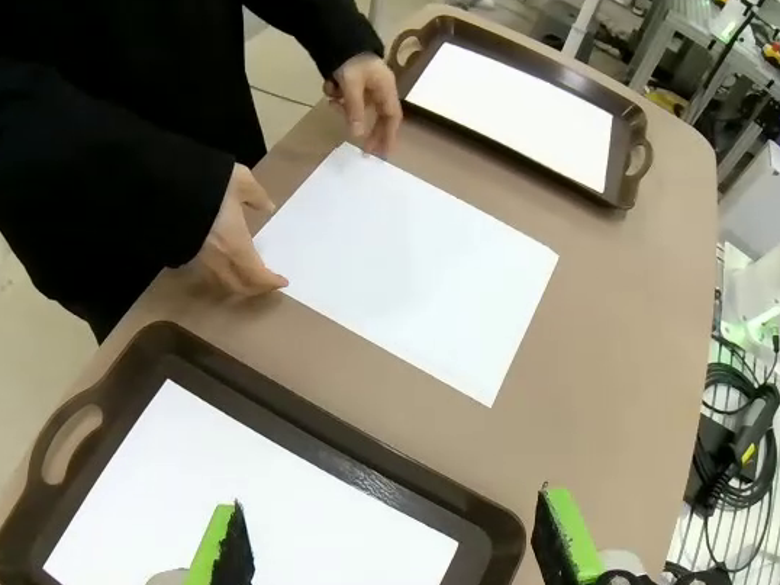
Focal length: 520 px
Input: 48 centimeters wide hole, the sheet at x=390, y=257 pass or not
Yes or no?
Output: Yes
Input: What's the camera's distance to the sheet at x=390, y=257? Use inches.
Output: ~21.7 inches
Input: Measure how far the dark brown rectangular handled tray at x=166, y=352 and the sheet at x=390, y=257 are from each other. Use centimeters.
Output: ~24.9 centimeters
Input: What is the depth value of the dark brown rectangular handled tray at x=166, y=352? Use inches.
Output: ~18.2 inches
